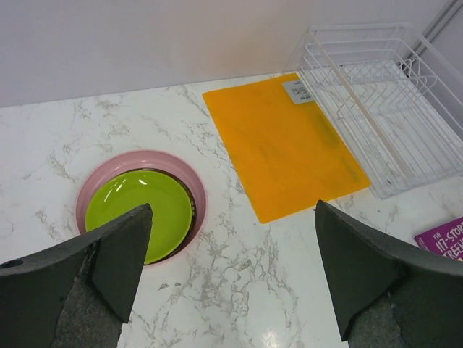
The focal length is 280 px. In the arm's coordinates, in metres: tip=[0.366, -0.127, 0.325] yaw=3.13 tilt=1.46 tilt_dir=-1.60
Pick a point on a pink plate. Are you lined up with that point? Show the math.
Pink plate: pixel (140, 159)
Where the gripper would land if lowered vertically: (202, 305)
Offset right in the image ≈ -0.122 m
Offset up in the image ≈ 0.225 m
Image right, in the arm's axes = (cos(yaw), sin(yaw)) = (cos(3.13), sin(3.13)) = (-1.000, 0.012)
Image up, in the arm's axes = (-sin(yaw), cos(yaw)) = (-0.012, -1.000)
Move = offset right · image right + offset up · image up = -0.122 · (-1.000, 0.012) + 0.225 · (-0.012, -1.000) = (0.119, -0.226) m
Goal = tip + move = (0.366, -0.127) + (0.119, -0.226) = (0.485, -0.353) m
Distance to move = √(0.119² + (-0.226)²) = 0.255 m
Lined up (within 0.02 m)? 0.255 ≥ 0.02, so no
